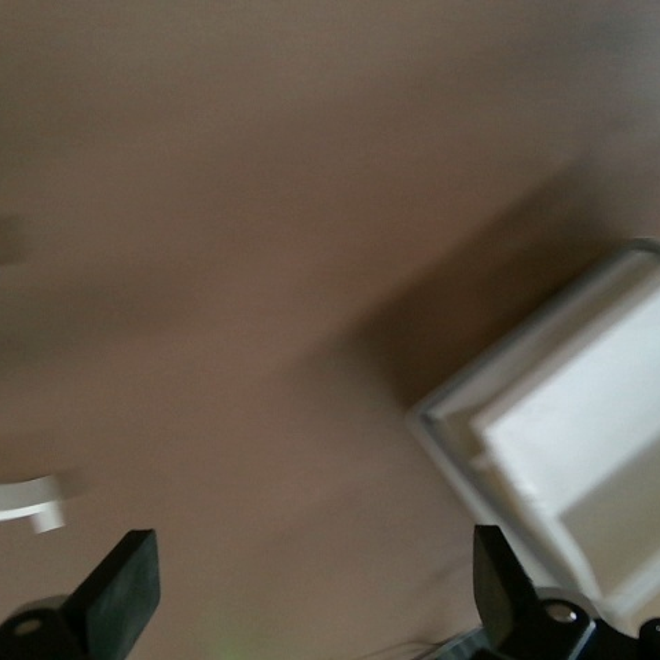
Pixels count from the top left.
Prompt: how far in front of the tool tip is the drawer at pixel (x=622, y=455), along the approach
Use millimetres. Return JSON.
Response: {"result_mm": 215}

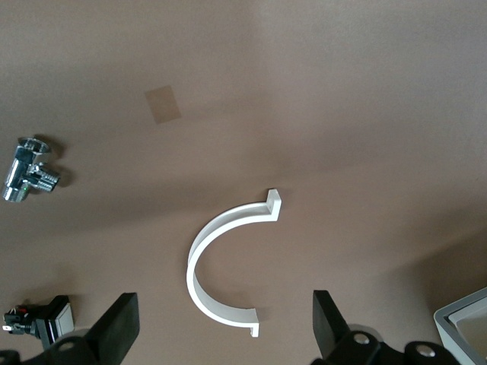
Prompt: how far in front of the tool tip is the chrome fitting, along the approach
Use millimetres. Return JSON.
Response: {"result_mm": 92}

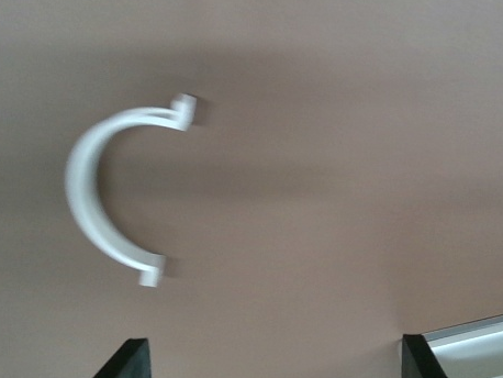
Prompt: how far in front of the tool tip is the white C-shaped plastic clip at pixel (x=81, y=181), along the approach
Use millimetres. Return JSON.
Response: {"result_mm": 239}

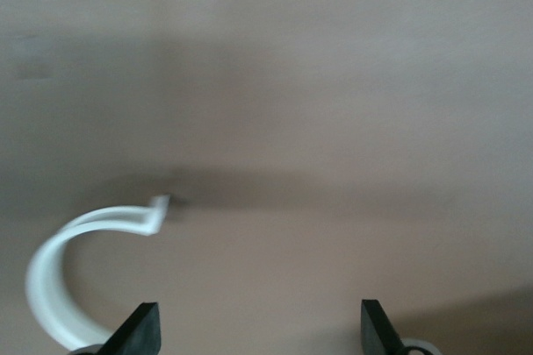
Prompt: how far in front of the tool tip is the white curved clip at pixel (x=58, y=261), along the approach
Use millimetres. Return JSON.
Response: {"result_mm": 139}

